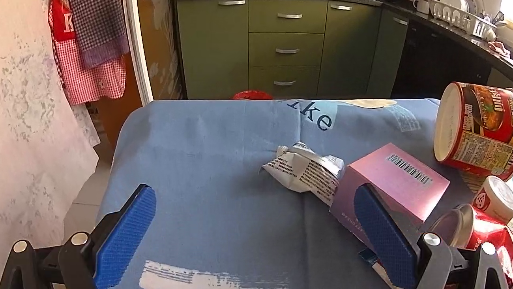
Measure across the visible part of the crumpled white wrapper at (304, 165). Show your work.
Actual span ≈ 4.3 cm
Edge pixels: (294, 191), (311, 149)
Apparent span = √((311 - 294)² + (191 - 149)²) = 45 px
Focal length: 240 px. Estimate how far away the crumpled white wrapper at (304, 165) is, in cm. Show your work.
Depth = focal length × actual span / apparent span = 240 × 4.3 / 45 = 22.9 cm
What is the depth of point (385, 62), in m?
1.34
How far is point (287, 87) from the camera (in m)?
1.55
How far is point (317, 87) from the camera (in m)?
1.57
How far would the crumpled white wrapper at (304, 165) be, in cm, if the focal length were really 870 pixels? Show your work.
Depth = focal length × actual span / apparent span = 870 × 4.3 / 45 = 83.1 cm
